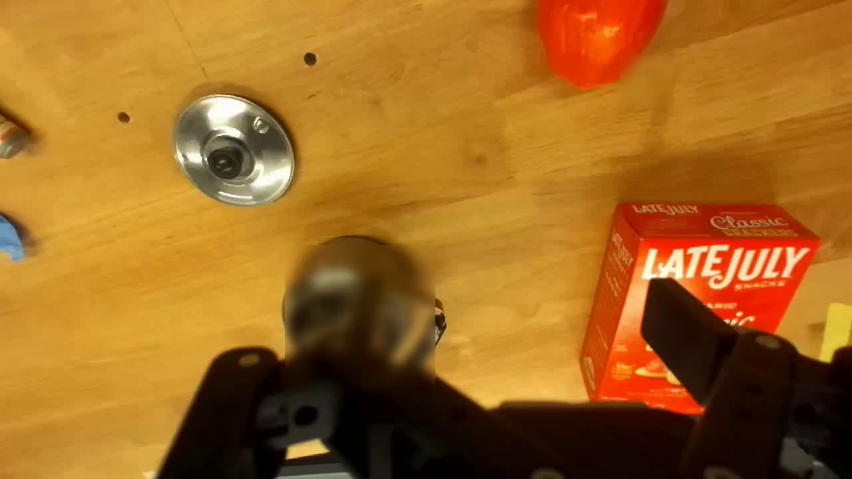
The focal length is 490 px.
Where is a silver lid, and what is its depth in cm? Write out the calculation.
Position in the image: (231, 142)
Opposite edges: (175, 150), (292, 150)
Apparent size = 292 - 175 = 117 px
Physical size ≈ 9.2 cm
Depth = focal length · physical size / apparent size = 490 · 9.2 / 117 = 38.5 cm
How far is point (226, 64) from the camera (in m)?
0.361
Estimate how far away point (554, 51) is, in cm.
30.7
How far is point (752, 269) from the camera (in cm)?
37.9
